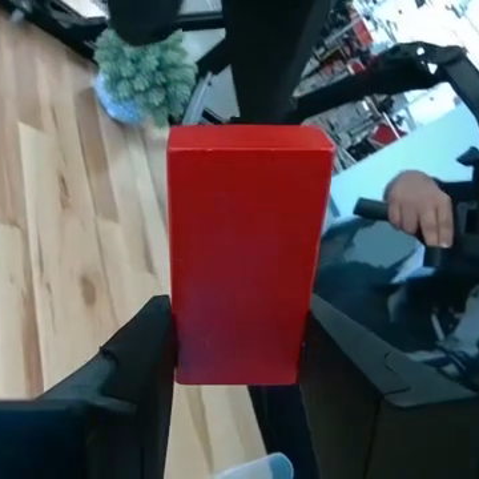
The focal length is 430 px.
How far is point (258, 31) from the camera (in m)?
0.120
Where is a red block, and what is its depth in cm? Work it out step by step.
Pixel: (248, 172)
Edges: (170, 254), (317, 254)
Apparent span = 317 - 170 = 147 px
Physical span ≈ 2.9 cm
Depth = focal length × physical span / apparent span = 430 × 2.9 / 147 = 8.5 cm
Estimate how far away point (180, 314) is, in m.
0.094
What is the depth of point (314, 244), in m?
0.085
